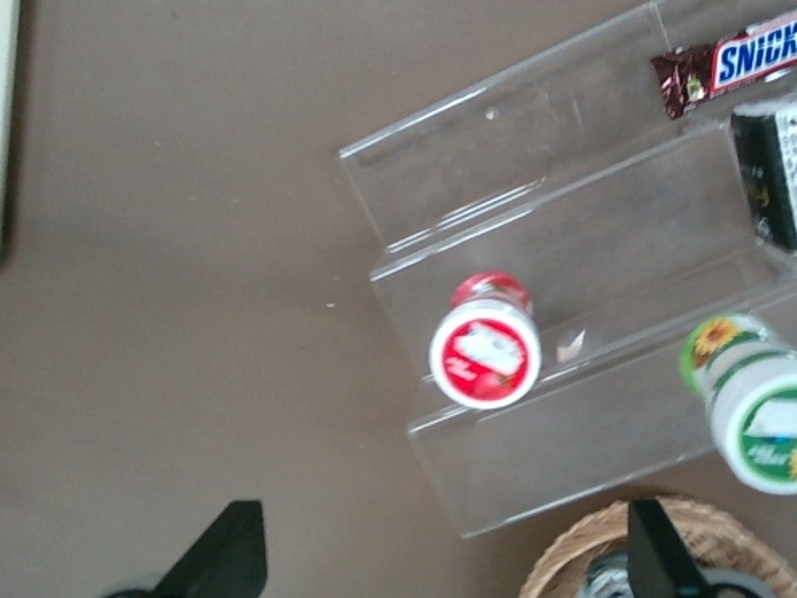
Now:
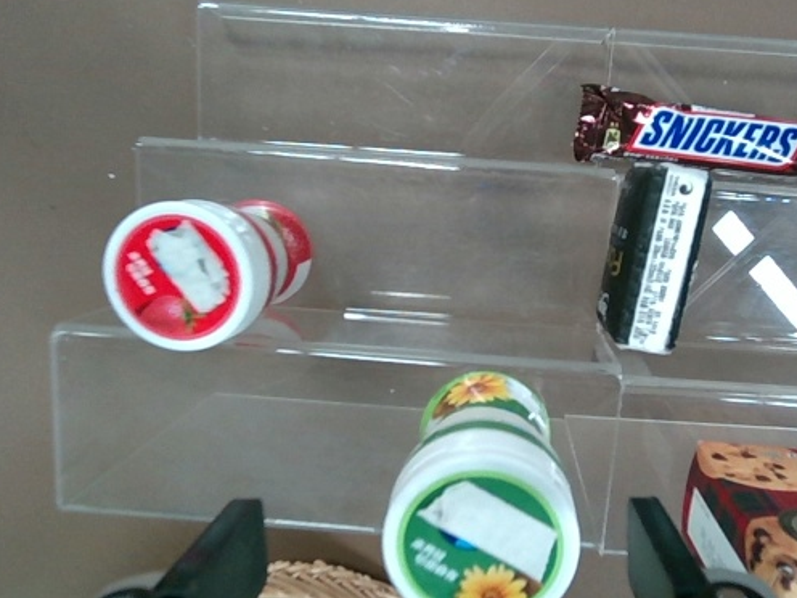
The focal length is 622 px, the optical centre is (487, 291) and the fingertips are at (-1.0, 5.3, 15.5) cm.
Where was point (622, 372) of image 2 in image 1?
out of view
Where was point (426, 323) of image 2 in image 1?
[636, 302]
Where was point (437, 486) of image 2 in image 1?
[749, 412]
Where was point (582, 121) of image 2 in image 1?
[664, 88]
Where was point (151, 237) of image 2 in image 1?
[457, 343]
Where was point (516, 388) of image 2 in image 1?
[739, 321]
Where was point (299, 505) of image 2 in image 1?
[620, 466]
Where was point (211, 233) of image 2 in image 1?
[492, 322]
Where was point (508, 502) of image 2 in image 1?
out of view
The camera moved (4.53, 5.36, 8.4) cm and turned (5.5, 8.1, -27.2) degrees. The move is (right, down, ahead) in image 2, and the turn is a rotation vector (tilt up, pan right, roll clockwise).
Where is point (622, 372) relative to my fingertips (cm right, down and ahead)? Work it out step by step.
Match in image 1: out of view, so can't triangulate
Depth by eye: about 25.4 cm
Right of the camera = (x - centre x) * depth / focal length = (622 - 487) * 25.4 / 622 = 5.5 cm
Down from the camera = (y - centre y) * depth / focal length = (372 - 291) * 25.4 / 622 = 3.3 cm
From the fingertips = (right, down, depth) - fingertips = (5.5, 3.3, 25.4) - (-1.0, 5.3, 15.5) = (6.5, -2.0, 9.9) cm
Between the fingers? no
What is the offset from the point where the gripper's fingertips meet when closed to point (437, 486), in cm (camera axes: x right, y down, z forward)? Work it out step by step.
Match in image 1: (749, 412)
Lens distortion: small
Without the rotation = (749, 412) rotated by (-5.5, -8.1, 27.2) degrees = (564, 553)
Disparity in x = 564 - 437 = 127 px
Pixels from centre = 564 - 487 = 77 px
Depth = (focal length * move right - pixels from centre * move ahead) / disparity = (622 * 4.53 - 77 * 8.4) / 127 = (2817.66 - 646.8) / 127 = 2170.86 / 127 = 17.1 cm
Right of the camera = (x - centre x) * depth / focal length = (437 - 487) * 17.1 / 622 = -1.4 cm
Down from the camera = (y - centre y) * depth / focal length = (486 - 291) * 17.1 / 622 = 5.4 cm
From the fingertips = (right, down, depth) - fingertips = (-1.4, 5.4, 17.1) - (-1.0, 5.3, 15.5) = (-0.4, 0.1, 1.6) cm
Between the fingers? no
